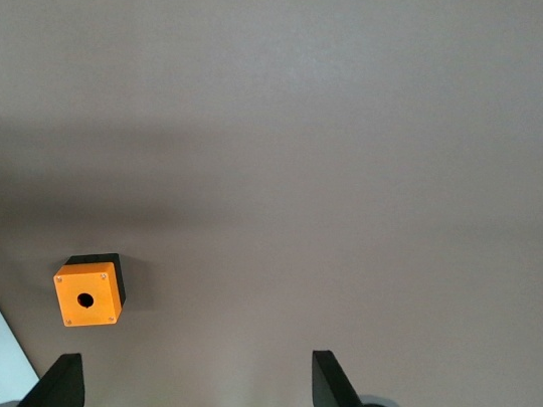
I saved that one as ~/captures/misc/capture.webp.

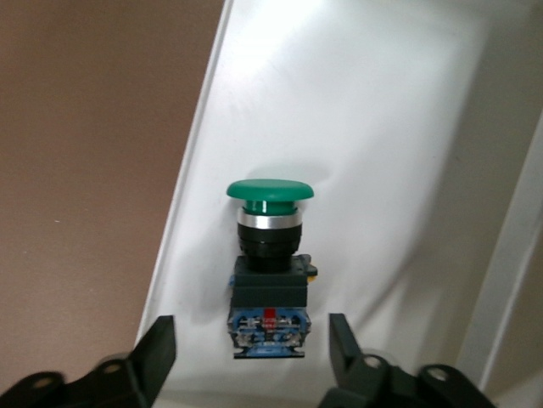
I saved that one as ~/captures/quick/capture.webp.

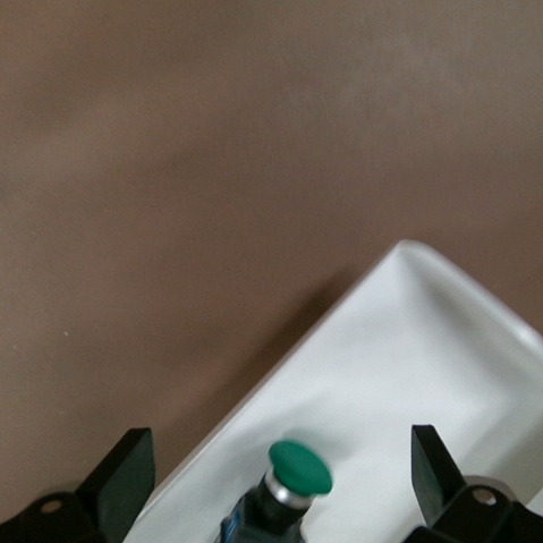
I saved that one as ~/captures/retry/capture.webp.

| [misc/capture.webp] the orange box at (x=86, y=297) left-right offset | 17.1 centimeters left. |
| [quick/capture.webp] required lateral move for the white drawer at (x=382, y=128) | Right. |
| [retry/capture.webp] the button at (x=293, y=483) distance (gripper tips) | 7.2 centimeters. |
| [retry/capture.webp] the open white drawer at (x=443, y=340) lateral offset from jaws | 9.0 centimeters right. |
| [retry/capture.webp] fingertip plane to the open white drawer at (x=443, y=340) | 9.5 centimeters. |
